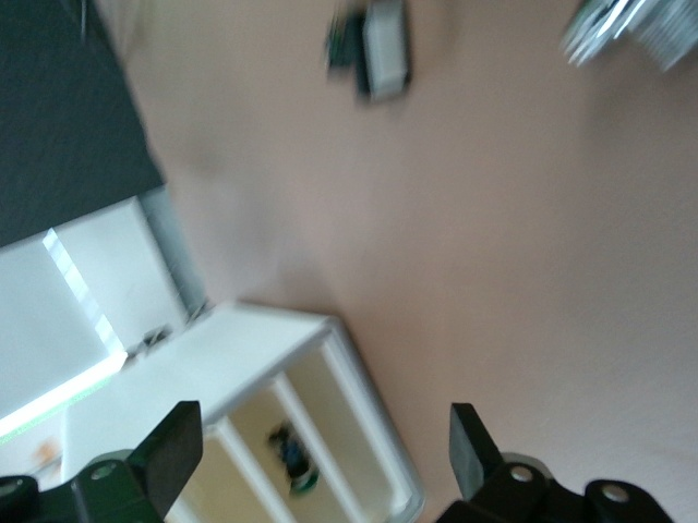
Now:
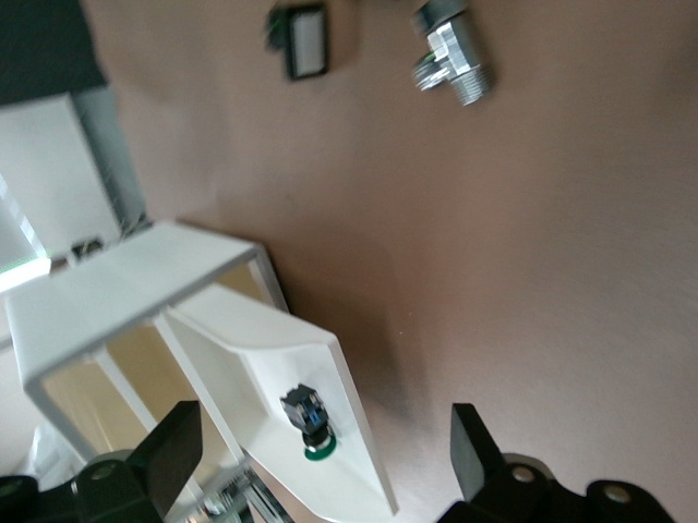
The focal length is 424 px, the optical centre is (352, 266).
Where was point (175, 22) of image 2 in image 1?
[220, 85]
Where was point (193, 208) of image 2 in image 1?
[254, 286]
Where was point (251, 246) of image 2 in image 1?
[324, 321]
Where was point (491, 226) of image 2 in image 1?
out of view
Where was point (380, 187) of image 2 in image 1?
[499, 224]
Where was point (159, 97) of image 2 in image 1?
[210, 172]
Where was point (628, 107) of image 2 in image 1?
out of view
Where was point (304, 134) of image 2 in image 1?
[382, 175]
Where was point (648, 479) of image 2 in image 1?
out of view
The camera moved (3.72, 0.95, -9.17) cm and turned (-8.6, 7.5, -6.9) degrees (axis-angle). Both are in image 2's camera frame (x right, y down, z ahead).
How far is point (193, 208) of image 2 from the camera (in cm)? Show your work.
In image 1: (254, 286)
Lens distortion: small
Without the rotation = (254, 286) rotated by (8.6, -7.5, 6.9) degrees = (195, 206)
Shift in x = 195 − 193 = 2 px, too small to triangulate
Depth by eye ≈ 69.9 cm
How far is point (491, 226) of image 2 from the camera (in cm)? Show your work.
In image 1: out of view, so can't triangulate
Depth by eye ≈ 29.0 cm
